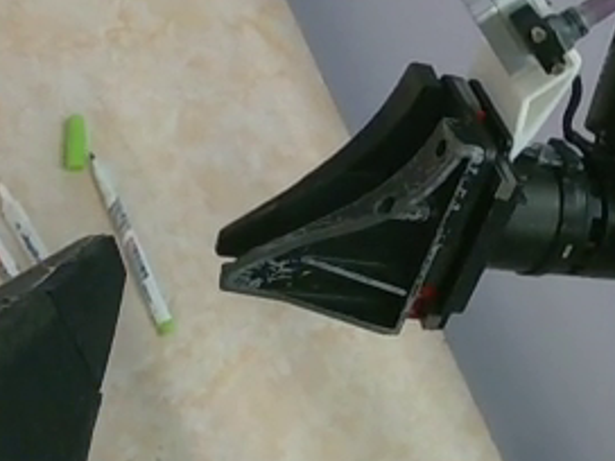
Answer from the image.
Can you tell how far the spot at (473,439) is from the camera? Around 77.8 centimetres.
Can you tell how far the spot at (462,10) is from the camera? Around 82.4 centimetres.
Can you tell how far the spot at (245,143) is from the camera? Around 74.1 centimetres.
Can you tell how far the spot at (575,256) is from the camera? Around 38.6 centimetres.
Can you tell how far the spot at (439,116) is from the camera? Around 37.2 centimetres.
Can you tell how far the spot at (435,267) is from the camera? Around 37.4 centimetres.
